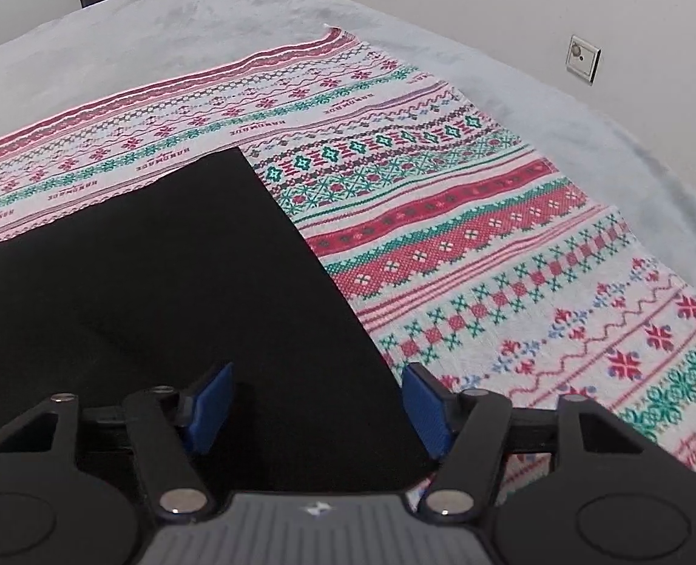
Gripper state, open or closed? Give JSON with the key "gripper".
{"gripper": "open"}

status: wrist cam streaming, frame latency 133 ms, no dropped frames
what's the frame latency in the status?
133 ms

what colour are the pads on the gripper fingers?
The finger pads are blue.

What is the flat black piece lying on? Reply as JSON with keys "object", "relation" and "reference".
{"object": "flat black piece", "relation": "on", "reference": "patterned cloth"}

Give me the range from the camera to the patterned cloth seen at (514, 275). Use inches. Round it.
around 7 inches

